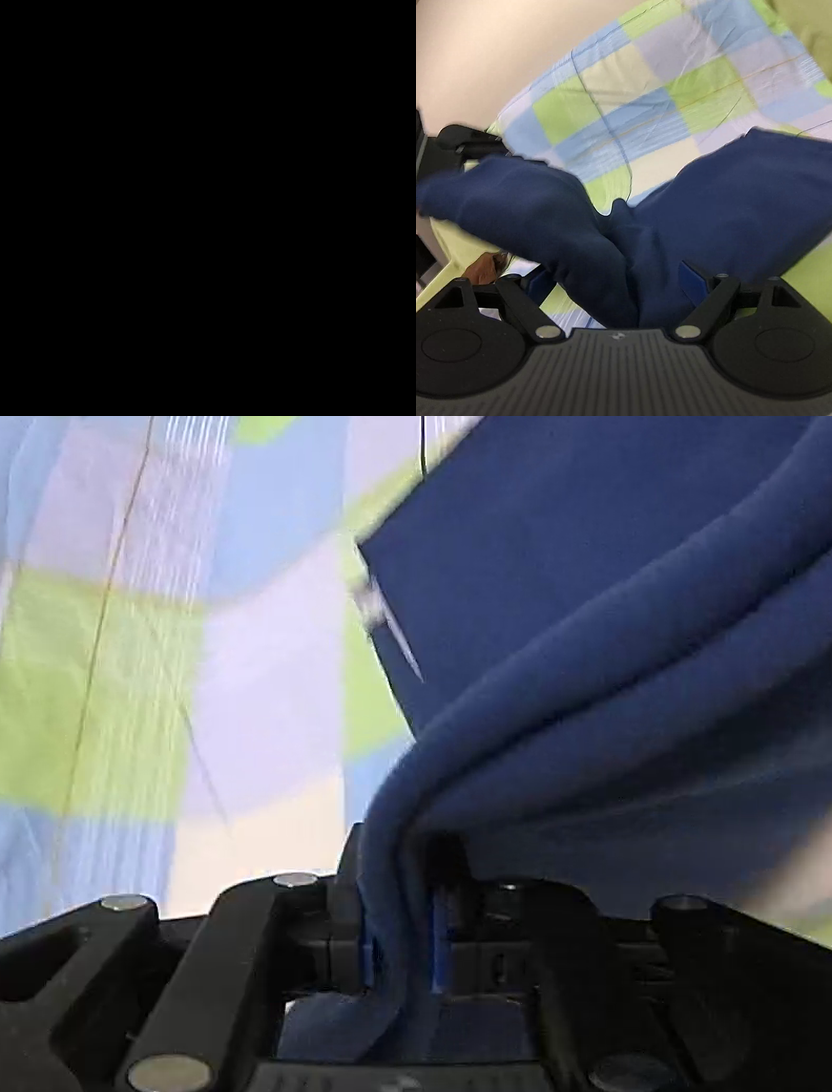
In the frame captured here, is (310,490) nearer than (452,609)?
No

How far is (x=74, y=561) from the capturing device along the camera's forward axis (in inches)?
20.45

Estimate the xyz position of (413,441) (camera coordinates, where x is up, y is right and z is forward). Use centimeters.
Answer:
(19.3, -0.1, 46.4)

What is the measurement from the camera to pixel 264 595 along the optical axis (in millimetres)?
538

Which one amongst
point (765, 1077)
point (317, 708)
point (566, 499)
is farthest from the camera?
point (317, 708)

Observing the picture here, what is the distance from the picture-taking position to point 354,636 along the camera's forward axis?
455 mm

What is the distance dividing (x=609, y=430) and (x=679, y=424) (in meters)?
0.035

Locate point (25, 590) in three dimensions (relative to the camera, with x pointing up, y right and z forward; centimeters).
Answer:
(10.7, -27.1, 49.1)

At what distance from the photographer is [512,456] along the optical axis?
14.36 inches

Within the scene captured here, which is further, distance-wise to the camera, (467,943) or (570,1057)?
(467,943)

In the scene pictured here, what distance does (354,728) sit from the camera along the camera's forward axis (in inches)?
17.09

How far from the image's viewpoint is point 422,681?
0.365 m

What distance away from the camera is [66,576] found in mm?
514

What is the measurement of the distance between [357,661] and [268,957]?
369mm

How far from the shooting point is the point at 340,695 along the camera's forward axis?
452 millimetres

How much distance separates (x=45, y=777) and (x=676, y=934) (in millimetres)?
464

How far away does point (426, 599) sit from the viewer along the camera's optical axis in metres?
0.374

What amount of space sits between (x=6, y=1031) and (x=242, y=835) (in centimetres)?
41.9

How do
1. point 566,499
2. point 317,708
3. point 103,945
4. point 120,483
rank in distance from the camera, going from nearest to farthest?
point 103,945, point 566,499, point 317,708, point 120,483

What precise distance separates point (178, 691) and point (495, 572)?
0.276m

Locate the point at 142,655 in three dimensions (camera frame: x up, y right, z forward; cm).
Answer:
(6.6, -19.2, 53.2)

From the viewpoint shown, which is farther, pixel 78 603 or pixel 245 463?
pixel 245 463

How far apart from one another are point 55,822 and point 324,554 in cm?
24.5
